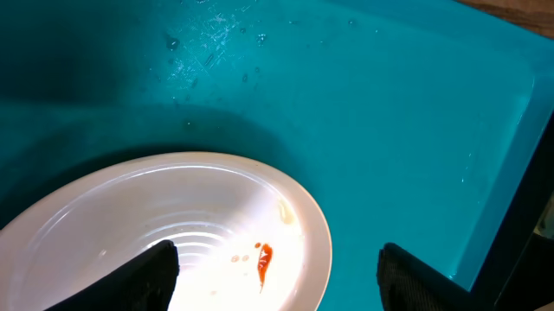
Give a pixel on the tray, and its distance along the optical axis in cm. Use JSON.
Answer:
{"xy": [389, 130], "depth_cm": 19.9}

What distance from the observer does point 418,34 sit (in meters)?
0.180

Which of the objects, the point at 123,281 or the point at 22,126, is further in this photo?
the point at 22,126

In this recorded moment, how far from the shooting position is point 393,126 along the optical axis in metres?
0.199

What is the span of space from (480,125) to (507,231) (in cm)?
12.6

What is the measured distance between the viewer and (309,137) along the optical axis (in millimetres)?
173

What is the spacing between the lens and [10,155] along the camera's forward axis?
11.5 centimetres

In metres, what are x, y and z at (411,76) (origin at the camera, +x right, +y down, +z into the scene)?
(0.091, -0.055, 0.190)

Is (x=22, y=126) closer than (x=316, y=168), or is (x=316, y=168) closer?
(x=22, y=126)

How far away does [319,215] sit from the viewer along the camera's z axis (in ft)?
0.583

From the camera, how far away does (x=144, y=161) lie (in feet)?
0.417

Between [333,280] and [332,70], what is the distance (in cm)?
16.7

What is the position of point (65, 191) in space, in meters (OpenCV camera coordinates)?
(-0.090, 0.015, 0.117)

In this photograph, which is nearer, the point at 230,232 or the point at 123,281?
the point at 123,281

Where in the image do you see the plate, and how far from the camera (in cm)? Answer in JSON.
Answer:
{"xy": [113, 217], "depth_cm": 13.5}

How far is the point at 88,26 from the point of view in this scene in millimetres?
111

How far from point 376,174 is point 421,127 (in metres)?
0.050

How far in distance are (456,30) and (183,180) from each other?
0.646 feet

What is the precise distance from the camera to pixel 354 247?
227mm
